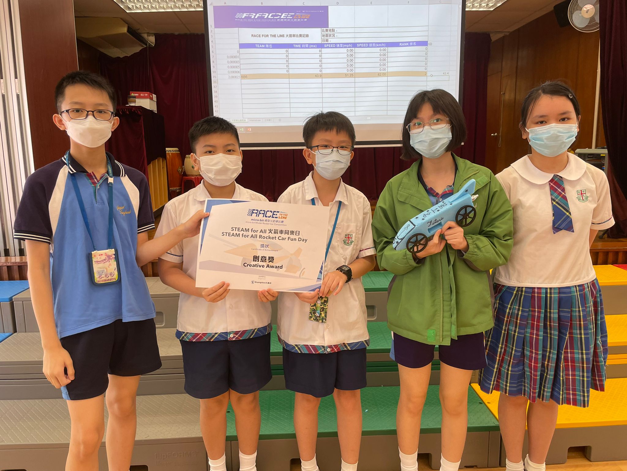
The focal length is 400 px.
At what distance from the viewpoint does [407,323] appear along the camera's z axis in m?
1.37

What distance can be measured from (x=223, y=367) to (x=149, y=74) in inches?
257

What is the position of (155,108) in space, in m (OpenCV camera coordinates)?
(-2.38, -1.90, 6.09)

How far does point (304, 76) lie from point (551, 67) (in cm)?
504

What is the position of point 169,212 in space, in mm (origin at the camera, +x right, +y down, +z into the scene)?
(-499, -80, 1400)

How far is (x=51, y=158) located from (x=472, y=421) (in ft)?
10.8

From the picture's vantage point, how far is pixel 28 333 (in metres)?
2.31

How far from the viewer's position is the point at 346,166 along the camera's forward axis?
136 centimetres

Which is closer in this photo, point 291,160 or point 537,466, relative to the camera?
point 537,466

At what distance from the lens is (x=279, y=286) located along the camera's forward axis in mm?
1299

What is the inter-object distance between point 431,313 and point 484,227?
34 centimetres

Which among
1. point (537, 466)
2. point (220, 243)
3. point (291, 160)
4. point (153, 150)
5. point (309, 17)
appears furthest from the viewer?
point (291, 160)

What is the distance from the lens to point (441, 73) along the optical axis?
109 inches

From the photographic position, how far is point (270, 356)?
6.75 feet

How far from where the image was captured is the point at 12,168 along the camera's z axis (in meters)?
2.91

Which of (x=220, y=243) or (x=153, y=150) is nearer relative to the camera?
(x=220, y=243)

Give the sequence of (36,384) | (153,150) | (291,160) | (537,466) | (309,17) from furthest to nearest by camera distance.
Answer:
(291,160), (153,150), (309,17), (36,384), (537,466)

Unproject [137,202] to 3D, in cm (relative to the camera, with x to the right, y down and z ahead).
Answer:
(-59, -11, 136)

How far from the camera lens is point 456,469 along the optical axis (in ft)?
4.83

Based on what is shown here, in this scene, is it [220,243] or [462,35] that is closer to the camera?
[220,243]

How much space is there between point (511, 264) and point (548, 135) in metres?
0.46

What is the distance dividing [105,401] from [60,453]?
0.86ft

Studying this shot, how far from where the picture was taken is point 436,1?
266cm
